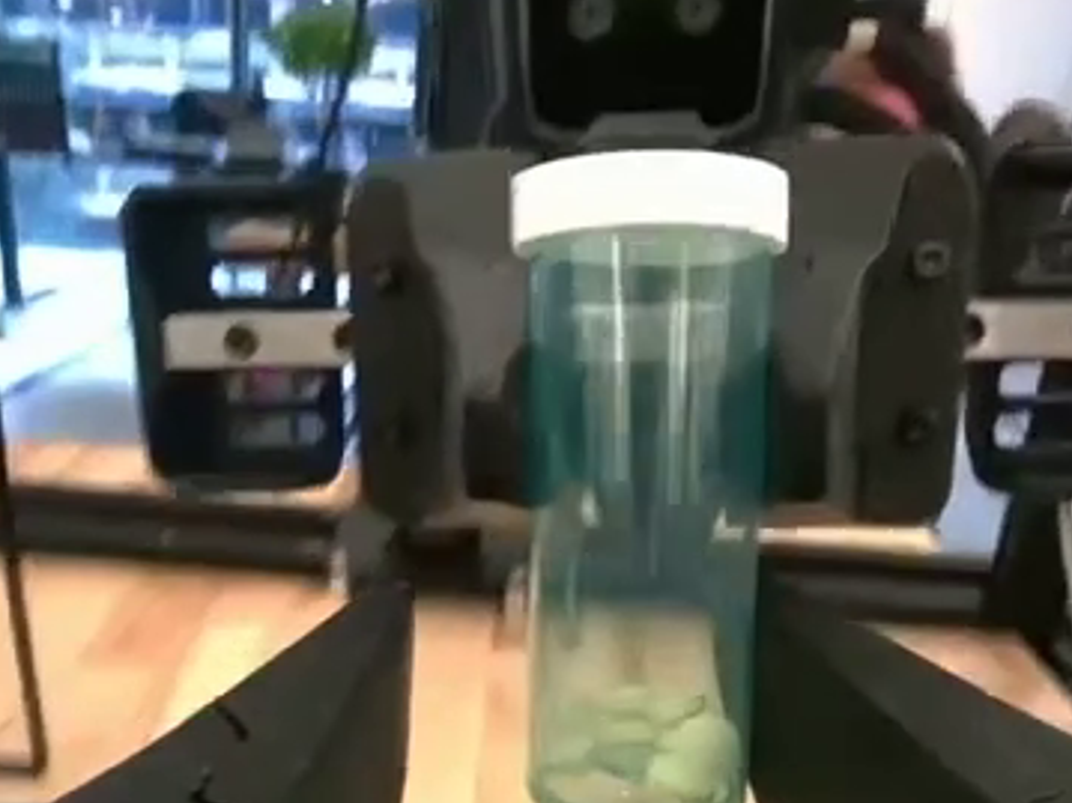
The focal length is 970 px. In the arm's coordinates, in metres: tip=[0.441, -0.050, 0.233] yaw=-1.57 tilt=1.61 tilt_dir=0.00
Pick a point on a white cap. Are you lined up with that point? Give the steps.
White cap: at (592, 192)
Spot straight below the gripper: (562, 622)
Gap right in the picture ~ -0.002 m
Gap up in the picture ~ -0.005 m (measured parallel to the ground, though from here the point appears above the landing spot)
Picture right, in the arm's axes = (cos(yaw), sin(yaw)) = (cos(-1.57), sin(-1.57)) = (0.001, -1.000)
Picture up, in the arm's axes = (-sin(yaw), cos(yaw)) = (1.000, 0.001)
Move = gap right * picture right + gap up * picture up = -0.002 * (0.001, -1.000) + (-0.005) * (1.000, 0.001) = (-0.005, 0.002) m
Goal = tip + move = (0.441, -0.050) + (-0.005, 0.002) = (0.436, -0.048) m
Distance to move = sqrt((-0.005)**2 + 0.002**2) = 0.005 m
Lined up (within 0.02 m)? 0.005 < 0.02, so yes
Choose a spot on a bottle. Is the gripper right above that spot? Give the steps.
Bottle: at (652, 225)
Spot straight below the gripper: (562, 622)
Gap right in the picture ~ 0.003 m
Gap up in the picture ~ -0.007 m (measured parallel to the ground, though from here the point appears above the landing spot)
Picture right, in the arm's axes = (cos(yaw), sin(yaw)) = (cos(-1.57), sin(-1.57)) = (0.001, -1.000)
Picture up, in the arm's axes = (-sin(yaw), cos(yaw)) = (1.000, 0.001)
Move = gap right * picture right + gap up * picture up = 0.003 * (0.001, -1.000) + (-0.007) * (1.000, 0.001) = (-0.007, -0.003) m
Goal = tip + move = (0.441, -0.050) + (-0.007, -0.003) = (0.434, -0.053) m
Distance to move = sqrt((-0.007)**2 + (-0.003)**2) = 0.008 m
Lined up (within 0.02 m)? 0.008 < 0.02, so yes
